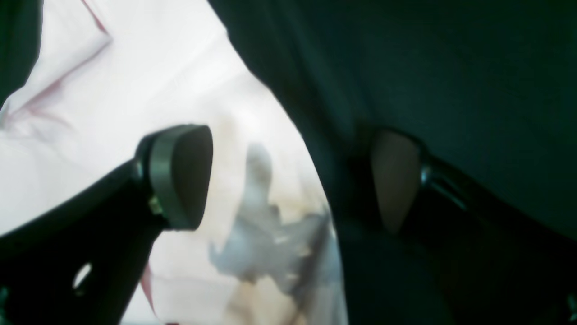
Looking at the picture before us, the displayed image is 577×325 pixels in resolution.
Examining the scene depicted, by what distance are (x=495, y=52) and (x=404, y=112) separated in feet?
0.207

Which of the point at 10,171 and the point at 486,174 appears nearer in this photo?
the point at 486,174

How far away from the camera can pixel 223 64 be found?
175 millimetres

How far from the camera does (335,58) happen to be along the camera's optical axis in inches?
6.46

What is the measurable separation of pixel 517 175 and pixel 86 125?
31.8 centimetres

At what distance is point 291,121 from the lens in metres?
0.174

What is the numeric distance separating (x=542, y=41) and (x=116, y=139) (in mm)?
300

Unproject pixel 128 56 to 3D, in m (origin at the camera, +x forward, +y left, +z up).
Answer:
(0.186, 0.122, 0.080)

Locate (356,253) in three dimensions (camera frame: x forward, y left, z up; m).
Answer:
(0.178, -0.049, -0.065)

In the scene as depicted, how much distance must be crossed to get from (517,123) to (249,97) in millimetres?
174

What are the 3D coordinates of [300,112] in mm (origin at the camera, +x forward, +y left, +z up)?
(172, -8, 35)

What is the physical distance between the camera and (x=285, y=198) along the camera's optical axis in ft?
0.581

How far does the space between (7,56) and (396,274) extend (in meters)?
0.356

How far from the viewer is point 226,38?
172mm

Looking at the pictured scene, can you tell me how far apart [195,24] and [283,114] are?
8.9 centimetres

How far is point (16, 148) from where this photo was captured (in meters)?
0.216

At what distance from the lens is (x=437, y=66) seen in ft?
0.511

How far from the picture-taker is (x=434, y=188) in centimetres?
6.4

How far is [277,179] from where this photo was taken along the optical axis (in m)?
0.178
